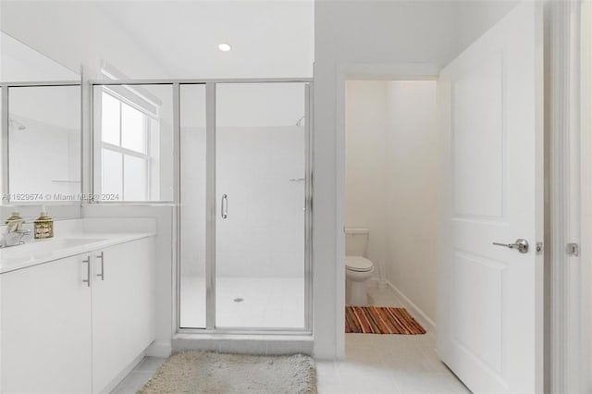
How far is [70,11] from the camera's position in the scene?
7.04ft

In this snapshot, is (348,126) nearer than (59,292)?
No

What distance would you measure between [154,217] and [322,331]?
4.66 ft

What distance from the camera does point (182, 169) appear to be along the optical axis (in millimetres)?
2266

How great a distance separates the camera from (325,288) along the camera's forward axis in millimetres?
2148

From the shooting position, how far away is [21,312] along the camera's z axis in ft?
3.78

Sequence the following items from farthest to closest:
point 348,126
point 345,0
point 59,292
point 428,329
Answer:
point 348,126 > point 428,329 > point 345,0 > point 59,292

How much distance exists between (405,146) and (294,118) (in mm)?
1551

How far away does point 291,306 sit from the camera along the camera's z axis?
2271 mm

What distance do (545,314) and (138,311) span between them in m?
2.22

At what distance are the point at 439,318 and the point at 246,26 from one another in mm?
2815

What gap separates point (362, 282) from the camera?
3.14 metres

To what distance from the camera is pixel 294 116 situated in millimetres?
2256

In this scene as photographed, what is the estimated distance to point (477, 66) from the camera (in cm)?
172

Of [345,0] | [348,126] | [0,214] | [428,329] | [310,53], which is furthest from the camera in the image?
[348,126]

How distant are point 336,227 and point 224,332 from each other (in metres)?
1.11

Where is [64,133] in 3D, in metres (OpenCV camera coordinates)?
(-1.50, -0.41, 2.01)

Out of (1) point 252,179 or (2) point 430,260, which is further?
(2) point 430,260

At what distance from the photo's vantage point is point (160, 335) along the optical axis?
2.17 m

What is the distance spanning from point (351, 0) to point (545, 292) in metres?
2.08

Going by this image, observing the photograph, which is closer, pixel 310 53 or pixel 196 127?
pixel 196 127

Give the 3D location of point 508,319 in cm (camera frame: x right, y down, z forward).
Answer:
(101, 58, 148)

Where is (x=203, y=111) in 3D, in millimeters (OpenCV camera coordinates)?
(-672, -625, 2270)
